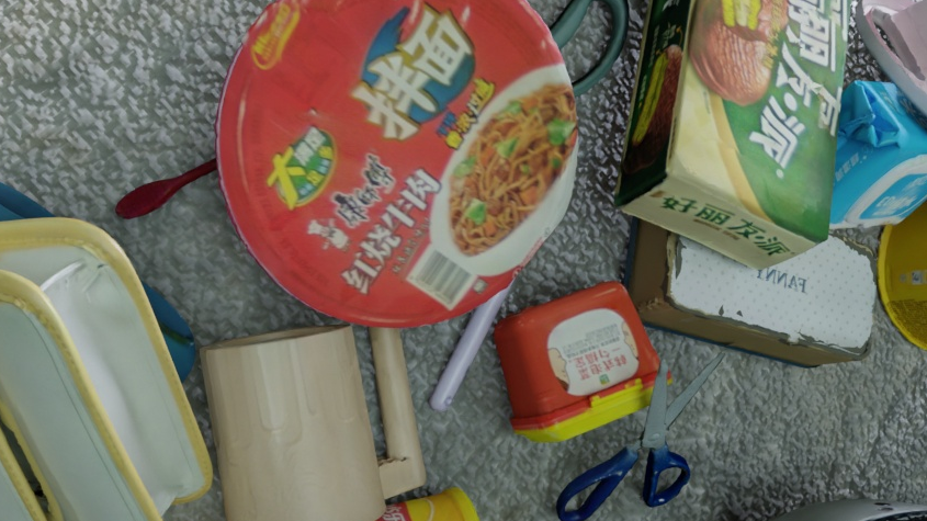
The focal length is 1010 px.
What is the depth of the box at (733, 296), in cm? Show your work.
Edges: (626, 282), (876, 302)
Physical size ≈ 16.5 cm
Size in the image = √((876 - 626)² + (302 - 282)²) = 251 px
Depth = focal length × physical size / size in the image = 1010 × 16.5 / 251 = 66.4 cm
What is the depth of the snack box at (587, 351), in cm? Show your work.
Edges: (509, 401), (657, 352)
Physical size ≈ 9.4 cm
Size in the image = √((657 - 509)² + (401 - 352)²) = 156 px
Depth = focal length × physical size / size in the image = 1010 × 9.4 / 156 = 60.9 cm
